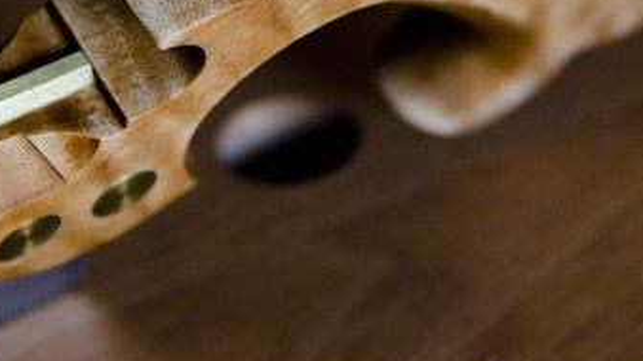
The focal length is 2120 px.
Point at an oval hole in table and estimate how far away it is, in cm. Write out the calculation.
Pixel: (286, 139)
Edge pixels: (215, 143), (358, 135)
Apparent size = sqrt((358 - 215)**2 + (143 - 135)**2) = 143 px
Physical size ~ 2.1 cm
Depth = focal length * physical size / apparent size = 2120 * 2.1 / 143 = 31.1 cm
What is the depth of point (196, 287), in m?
0.289
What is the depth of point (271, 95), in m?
0.305
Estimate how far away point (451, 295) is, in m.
0.287
